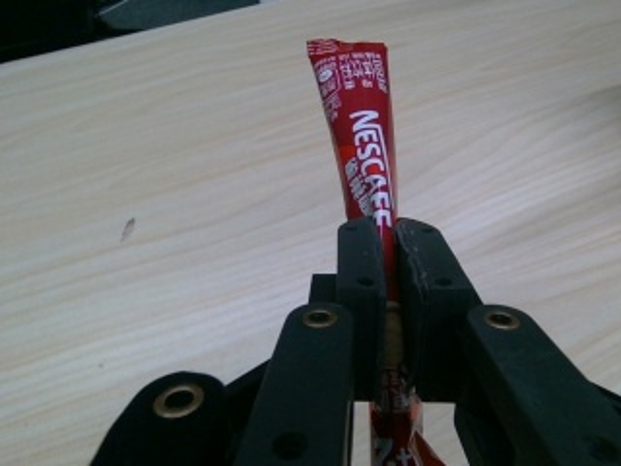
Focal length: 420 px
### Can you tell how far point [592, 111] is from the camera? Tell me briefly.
The camera is 27.5cm from point [592, 111].

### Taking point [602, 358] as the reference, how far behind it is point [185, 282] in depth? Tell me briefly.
Roughly 4.9cm.

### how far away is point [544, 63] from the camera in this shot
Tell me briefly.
Close to 31.0cm.

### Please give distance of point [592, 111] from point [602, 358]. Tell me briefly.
Somewhere around 18.0cm.

